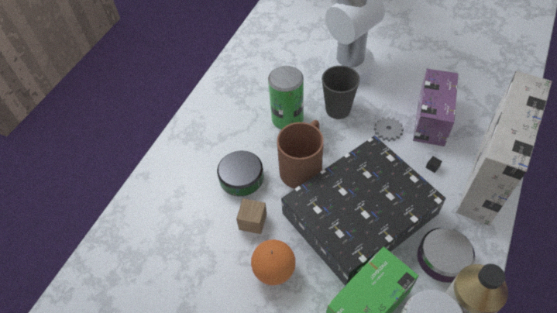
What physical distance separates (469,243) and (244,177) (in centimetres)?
39.4

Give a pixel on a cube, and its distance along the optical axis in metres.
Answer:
(433, 164), 0.871 metres

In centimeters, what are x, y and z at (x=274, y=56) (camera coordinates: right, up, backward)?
(-0.9, 22.9, -108.6)

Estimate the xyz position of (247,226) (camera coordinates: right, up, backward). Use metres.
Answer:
(-0.053, -0.121, -0.814)

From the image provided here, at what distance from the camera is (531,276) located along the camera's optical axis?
150.2cm

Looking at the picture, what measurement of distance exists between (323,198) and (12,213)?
1401 millimetres

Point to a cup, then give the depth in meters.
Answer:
(339,82), 0.960 meters

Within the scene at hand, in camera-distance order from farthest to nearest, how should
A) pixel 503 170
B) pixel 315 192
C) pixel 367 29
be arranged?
pixel 367 29 → pixel 315 192 → pixel 503 170

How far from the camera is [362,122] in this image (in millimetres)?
962

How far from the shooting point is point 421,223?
0.80 meters

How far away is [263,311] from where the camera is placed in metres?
0.75

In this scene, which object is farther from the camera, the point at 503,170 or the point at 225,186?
the point at 225,186

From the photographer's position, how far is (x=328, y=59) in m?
1.02

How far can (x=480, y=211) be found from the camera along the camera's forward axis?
79.6 centimetres

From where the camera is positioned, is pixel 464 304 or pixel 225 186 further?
pixel 225 186

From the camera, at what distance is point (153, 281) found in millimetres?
786

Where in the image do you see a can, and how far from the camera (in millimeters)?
[286,96], 871 millimeters

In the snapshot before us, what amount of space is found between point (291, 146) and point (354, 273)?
0.27 meters

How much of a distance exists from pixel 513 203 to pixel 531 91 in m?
0.20

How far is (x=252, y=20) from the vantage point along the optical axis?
3.815ft
